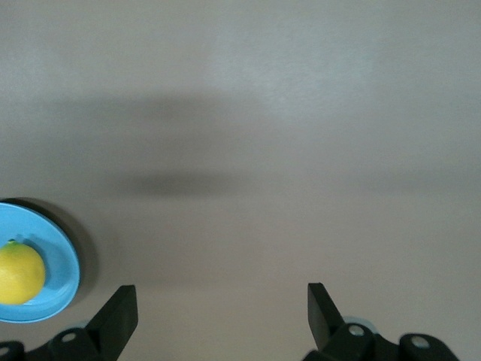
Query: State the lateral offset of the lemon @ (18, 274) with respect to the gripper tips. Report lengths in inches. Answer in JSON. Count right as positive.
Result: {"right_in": -11.3}
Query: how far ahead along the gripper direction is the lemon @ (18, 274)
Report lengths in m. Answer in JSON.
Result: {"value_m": 0.217}
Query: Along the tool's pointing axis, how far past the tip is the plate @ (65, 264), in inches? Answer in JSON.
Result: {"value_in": 10.3}
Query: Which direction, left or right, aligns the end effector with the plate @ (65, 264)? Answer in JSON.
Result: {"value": "left"}
